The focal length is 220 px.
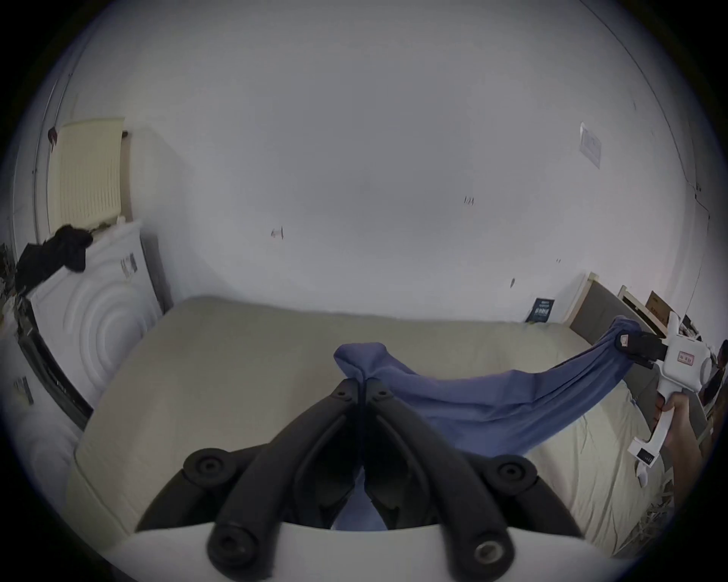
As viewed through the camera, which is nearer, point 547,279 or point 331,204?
point 331,204

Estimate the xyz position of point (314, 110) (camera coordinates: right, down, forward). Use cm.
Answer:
(-15.5, -56.8, 50.3)

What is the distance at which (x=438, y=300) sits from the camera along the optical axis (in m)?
0.838

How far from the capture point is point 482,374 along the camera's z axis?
1.898 feet

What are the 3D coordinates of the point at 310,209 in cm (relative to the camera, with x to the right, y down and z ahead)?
(-17.8, -27.2, 66.6)

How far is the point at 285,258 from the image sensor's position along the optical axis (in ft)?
2.449

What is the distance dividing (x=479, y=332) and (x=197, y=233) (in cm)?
120.9

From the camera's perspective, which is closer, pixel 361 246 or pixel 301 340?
pixel 301 340

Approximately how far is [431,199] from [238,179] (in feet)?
2.196

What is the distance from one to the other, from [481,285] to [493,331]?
0.670 ft

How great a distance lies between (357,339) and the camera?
2.239ft

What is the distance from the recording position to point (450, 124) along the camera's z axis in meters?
0.525

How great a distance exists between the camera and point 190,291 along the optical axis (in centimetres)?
81.0

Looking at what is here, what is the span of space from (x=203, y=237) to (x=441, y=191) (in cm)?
91.6

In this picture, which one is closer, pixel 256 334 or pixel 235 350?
pixel 235 350

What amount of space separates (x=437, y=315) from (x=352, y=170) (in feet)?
2.134

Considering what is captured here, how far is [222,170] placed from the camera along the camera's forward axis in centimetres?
57.4

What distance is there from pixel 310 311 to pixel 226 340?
356mm

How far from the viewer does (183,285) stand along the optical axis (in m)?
0.794

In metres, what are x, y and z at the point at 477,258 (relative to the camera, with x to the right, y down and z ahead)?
(0.439, -0.128, 0.759)

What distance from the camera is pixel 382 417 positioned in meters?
0.077
